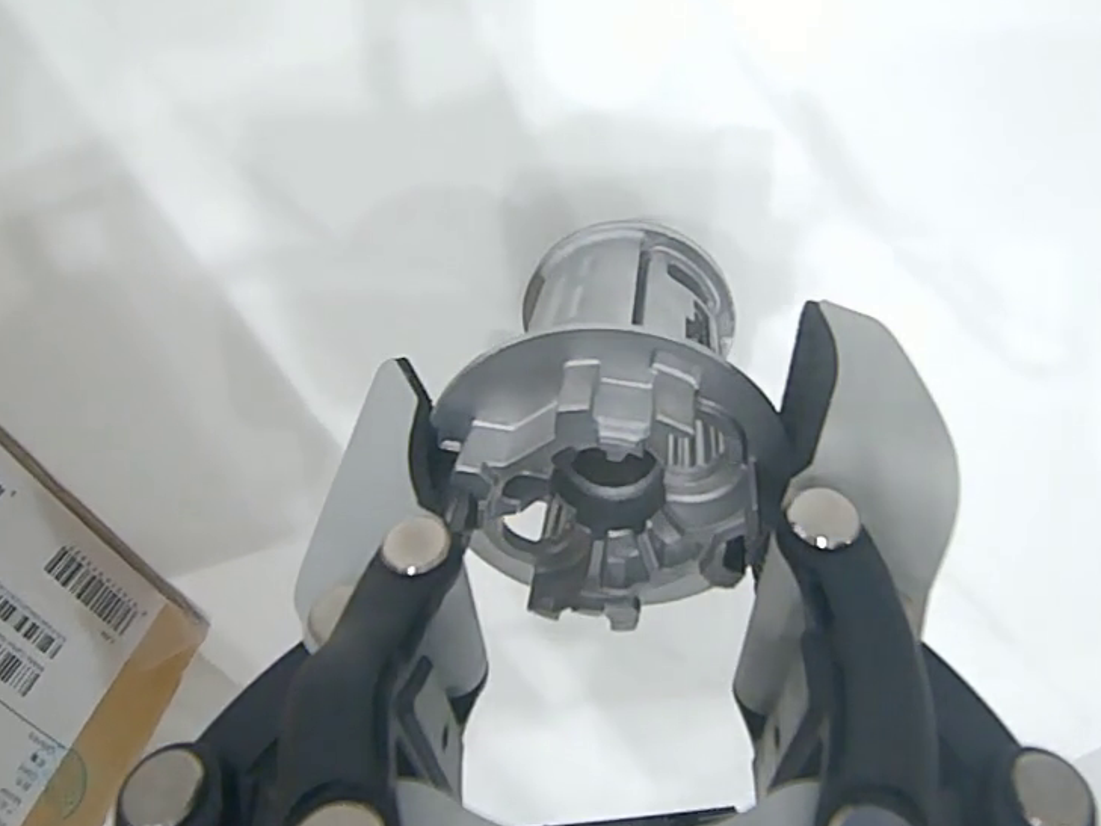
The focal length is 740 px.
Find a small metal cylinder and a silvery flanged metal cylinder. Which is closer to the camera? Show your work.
Small metal cylinder: at (604, 293), depth ~ 12.9 cm
Silvery flanged metal cylinder: at (610, 443), depth ~ 9.9 cm
Comparison: 9.9 < 12.9
Closer to the camera: silvery flanged metal cylinder
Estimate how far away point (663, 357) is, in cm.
10.3
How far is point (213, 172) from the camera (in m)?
0.16
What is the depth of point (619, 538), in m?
0.11
